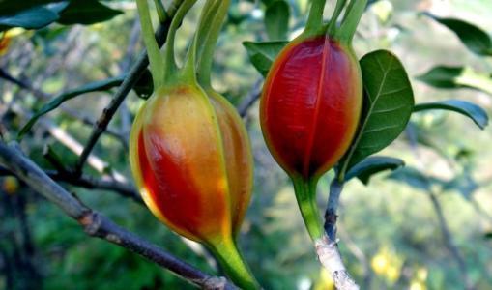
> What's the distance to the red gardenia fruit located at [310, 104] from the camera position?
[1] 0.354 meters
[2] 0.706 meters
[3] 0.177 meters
3
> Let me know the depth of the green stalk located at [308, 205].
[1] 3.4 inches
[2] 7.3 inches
2
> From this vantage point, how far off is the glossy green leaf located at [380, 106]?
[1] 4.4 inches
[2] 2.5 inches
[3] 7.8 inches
3
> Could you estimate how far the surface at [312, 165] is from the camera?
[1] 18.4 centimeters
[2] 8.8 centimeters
1
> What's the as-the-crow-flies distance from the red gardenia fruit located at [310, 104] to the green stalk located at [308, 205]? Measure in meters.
0.021 meters
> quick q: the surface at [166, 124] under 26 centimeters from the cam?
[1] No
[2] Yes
2
